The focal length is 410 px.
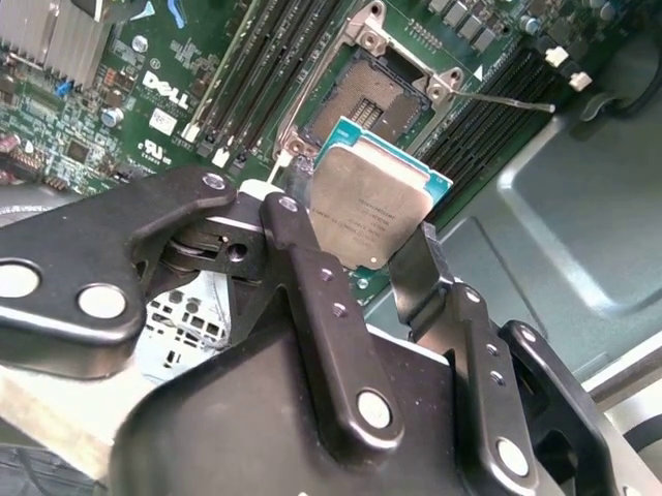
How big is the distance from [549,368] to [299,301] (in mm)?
72

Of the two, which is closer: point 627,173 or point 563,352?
point 563,352

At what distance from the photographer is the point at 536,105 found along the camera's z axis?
0.230m

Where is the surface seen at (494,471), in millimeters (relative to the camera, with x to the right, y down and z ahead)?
(26, 36, 65)

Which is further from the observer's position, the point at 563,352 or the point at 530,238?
the point at 530,238

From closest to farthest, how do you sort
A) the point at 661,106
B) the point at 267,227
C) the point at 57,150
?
1. the point at 267,227
2. the point at 661,106
3. the point at 57,150

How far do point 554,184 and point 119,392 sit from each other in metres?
0.229

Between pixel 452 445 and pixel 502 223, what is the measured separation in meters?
0.186

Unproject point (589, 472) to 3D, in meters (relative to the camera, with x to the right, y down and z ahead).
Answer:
(0.056, 0.049, 0.087)

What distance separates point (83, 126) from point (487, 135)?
23.9 cm

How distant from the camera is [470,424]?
74 millimetres

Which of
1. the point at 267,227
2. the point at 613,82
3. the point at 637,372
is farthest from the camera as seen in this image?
the point at 613,82

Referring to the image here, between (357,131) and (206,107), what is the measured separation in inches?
4.83

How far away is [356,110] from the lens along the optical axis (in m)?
0.233

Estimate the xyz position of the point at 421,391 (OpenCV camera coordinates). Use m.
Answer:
(0.018, 0.029, 0.082)

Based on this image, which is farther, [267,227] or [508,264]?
[508,264]

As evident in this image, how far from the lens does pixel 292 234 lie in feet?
0.331

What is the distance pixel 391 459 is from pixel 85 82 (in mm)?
238

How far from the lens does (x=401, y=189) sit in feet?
0.465

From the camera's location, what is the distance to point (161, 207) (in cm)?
8.7

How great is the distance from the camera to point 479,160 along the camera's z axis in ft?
0.822

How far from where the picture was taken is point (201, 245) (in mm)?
102

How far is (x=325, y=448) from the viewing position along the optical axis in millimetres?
60
